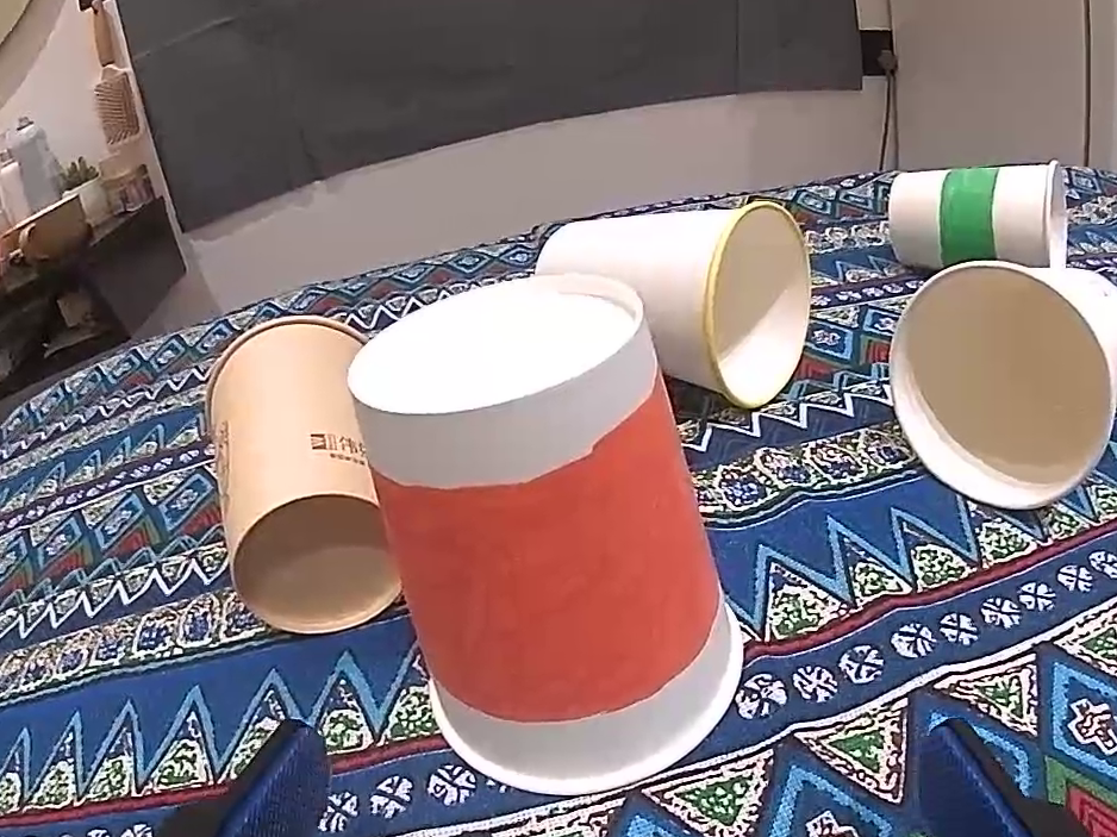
From this photo, how wide is the orange-banded paper cup at (x=578, y=635)?
a. 0.174 m
b. 0.056 m
c. 0.099 m
b. 0.056 m

Out of the orange-banded paper cup at (x=578, y=635) and the brown cup at (x=307, y=548), which one is the farther away?
a. the brown cup
b. the orange-banded paper cup
a. the brown cup

